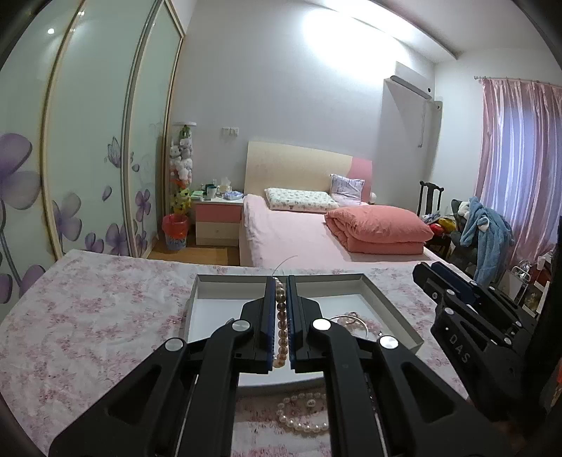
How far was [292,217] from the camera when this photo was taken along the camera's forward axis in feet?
5.823

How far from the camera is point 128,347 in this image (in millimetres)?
204

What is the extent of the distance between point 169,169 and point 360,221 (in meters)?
1.804

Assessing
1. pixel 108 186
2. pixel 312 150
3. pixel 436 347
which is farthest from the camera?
pixel 312 150

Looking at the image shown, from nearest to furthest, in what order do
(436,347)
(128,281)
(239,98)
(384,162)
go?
(436,347) → (128,281) → (239,98) → (384,162)

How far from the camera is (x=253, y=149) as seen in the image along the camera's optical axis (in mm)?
2089

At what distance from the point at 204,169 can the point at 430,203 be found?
2729 mm

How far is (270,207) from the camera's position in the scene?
1888 millimetres

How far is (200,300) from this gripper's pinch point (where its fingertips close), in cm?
25.5

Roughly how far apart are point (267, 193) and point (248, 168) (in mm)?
336

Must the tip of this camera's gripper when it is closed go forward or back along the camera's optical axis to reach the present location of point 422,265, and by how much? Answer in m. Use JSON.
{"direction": "forward", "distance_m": 0.022}

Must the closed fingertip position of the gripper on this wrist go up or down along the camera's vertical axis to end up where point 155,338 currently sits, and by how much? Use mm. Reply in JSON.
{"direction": "down", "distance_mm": 117}

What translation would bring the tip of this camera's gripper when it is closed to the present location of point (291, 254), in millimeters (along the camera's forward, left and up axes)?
(1073, -64, -112)

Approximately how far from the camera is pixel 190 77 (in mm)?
1710

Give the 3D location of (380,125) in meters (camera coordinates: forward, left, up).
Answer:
(2.295, -1.255, 1.292)

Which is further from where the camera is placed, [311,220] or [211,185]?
[211,185]

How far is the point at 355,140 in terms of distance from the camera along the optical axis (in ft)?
7.580

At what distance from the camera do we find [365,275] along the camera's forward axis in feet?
1.357

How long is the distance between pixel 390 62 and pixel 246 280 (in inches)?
126.71

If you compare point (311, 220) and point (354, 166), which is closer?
point (311, 220)

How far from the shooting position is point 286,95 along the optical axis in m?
1.988

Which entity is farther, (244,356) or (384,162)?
(384,162)

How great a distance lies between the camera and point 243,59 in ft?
5.740

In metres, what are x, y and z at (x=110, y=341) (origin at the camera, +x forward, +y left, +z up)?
(0.199, 0.236, -0.157)

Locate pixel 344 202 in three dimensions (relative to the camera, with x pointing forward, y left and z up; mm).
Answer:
(2122, -646, 263)

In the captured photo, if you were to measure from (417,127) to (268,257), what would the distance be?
2880mm

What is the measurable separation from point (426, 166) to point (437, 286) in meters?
3.404
